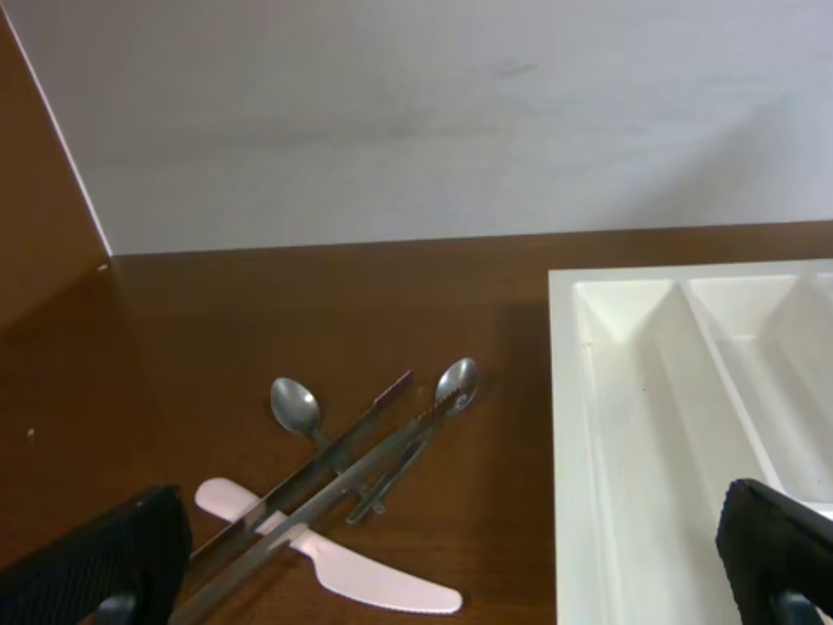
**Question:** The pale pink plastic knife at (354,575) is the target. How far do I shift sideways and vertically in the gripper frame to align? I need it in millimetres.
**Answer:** Move 50 millimetres to the left and 162 millimetres down.

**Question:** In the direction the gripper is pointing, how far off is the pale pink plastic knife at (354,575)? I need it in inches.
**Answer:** It's 4.7 inches.

